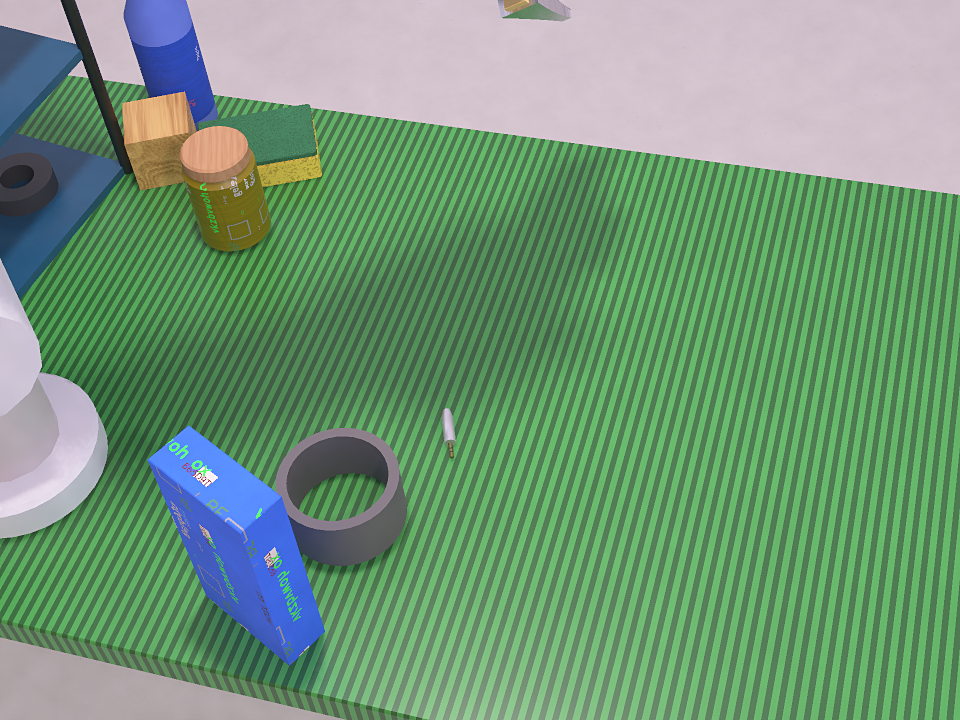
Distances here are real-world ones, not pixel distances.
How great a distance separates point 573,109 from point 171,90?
50.16 inches

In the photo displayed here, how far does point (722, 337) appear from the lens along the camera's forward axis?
1.199 meters

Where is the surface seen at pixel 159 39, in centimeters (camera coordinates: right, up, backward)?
(-28.9, 28.9, -132.0)

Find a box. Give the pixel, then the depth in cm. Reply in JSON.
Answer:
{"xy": [239, 543], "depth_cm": 92.1}

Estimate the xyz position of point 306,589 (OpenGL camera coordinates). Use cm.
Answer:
(-11.9, -15.7, -100.2)

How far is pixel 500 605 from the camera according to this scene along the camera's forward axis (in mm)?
1056

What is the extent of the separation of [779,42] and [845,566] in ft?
5.700

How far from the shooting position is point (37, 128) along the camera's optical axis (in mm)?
1436

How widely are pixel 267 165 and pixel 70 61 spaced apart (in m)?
0.193

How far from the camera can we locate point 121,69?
271.2 centimetres

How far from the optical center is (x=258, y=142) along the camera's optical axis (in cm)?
134.7

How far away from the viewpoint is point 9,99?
1235 mm

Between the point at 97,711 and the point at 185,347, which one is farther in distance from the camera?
the point at 97,711

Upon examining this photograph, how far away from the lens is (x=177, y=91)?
4.484 feet

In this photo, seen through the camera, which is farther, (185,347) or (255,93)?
(255,93)

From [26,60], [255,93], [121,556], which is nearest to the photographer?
[121,556]

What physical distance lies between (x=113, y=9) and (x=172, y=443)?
2.080 m

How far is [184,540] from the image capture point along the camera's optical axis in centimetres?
101.7
